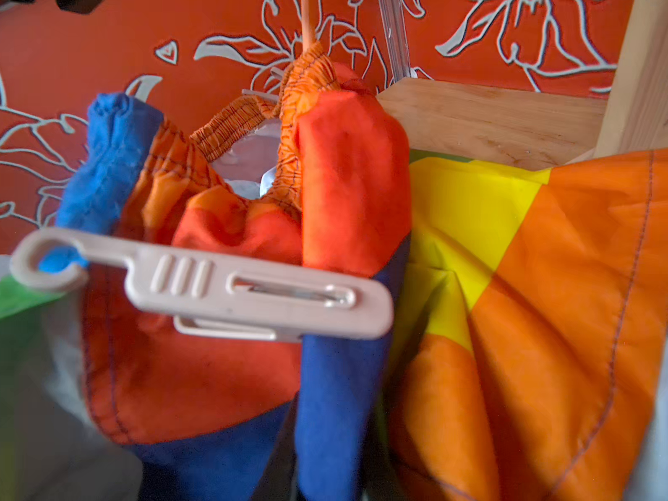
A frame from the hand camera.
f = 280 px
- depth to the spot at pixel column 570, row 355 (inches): 4
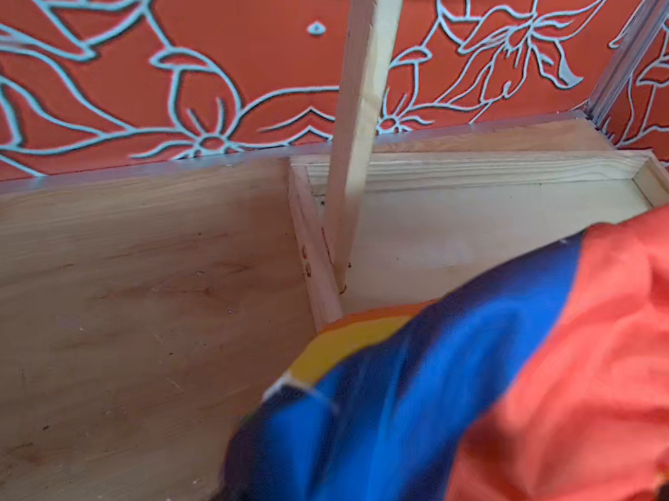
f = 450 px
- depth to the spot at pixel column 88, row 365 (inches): 16
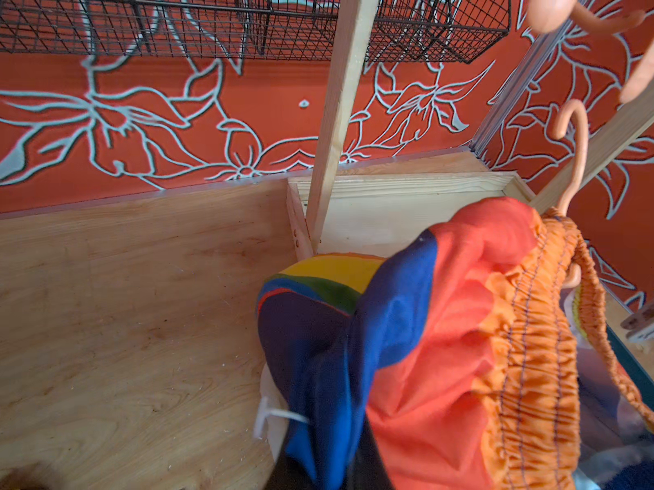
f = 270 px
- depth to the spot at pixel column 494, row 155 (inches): 32
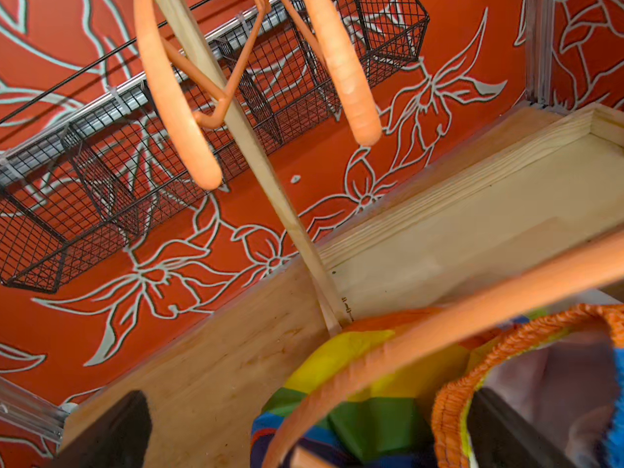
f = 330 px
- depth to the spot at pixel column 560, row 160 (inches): 23
